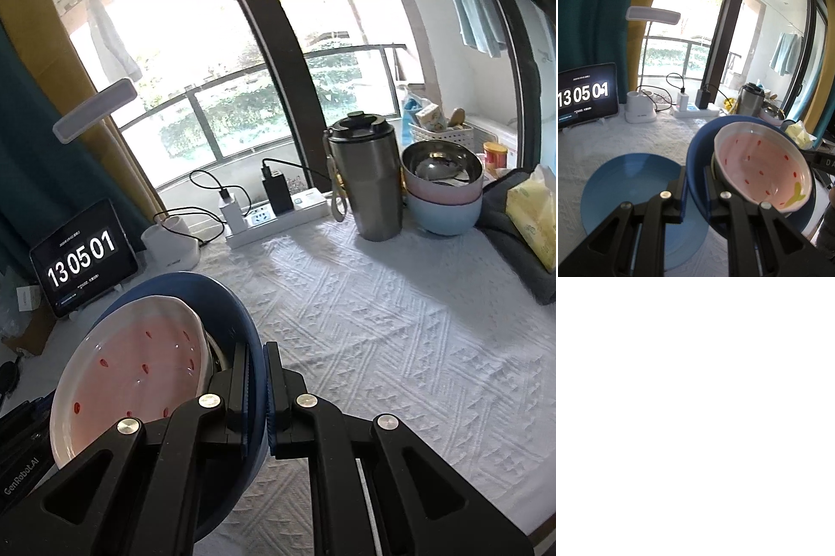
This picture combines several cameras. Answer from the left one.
Q: depth from camera for the spot at pixel [328, 347]
A rough figure will do.
A: 26 centimeters
Q: Is the blue bowl near [229, 308] more in the foreground than the spot at pixel [95, 310]? (Y/N)
A: Y
Q: How much further from the lens than the pink bowl near [136, 360] is the power strip near [276, 218]? A rough figure will do.
A: 28 centimeters
Q: What depth would a depth sensor at the camera report for the spot at pixel [373, 323]? A rough figure will do.
A: 27 centimeters
Q: How much distance separates the camera from the steel tumbler near [367, 179]? A rough figure will do.
A: 29 centimeters
